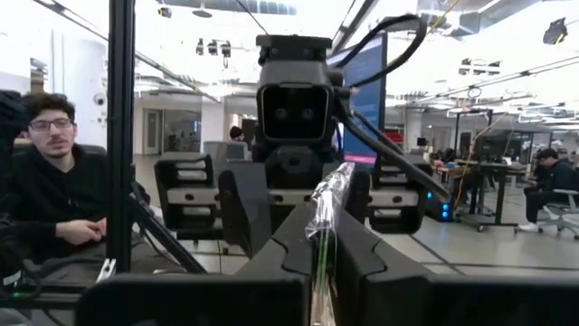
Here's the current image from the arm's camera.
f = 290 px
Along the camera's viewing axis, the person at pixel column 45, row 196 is 109.4 centimetres out.
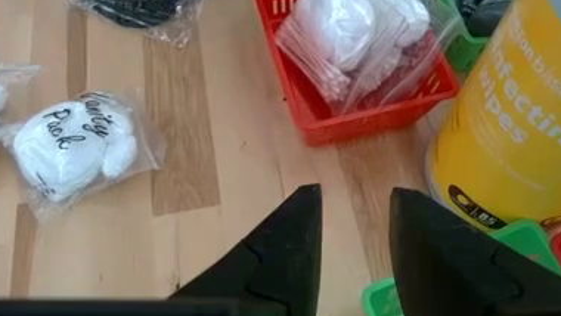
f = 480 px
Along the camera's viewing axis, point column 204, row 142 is 35.3 centimetres out.
